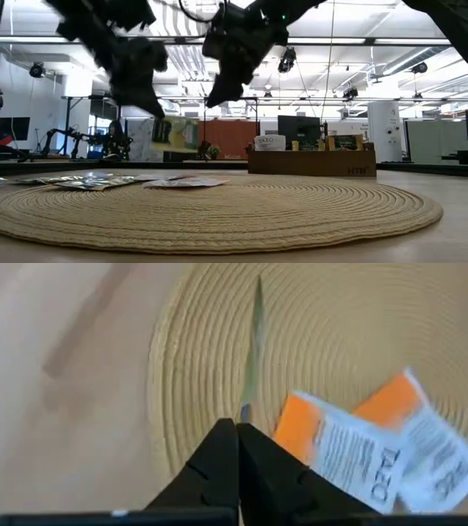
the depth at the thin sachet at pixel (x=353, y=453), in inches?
8.6
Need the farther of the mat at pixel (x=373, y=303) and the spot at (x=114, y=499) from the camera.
mat at pixel (x=373, y=303)
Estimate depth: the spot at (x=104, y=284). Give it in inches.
8.5
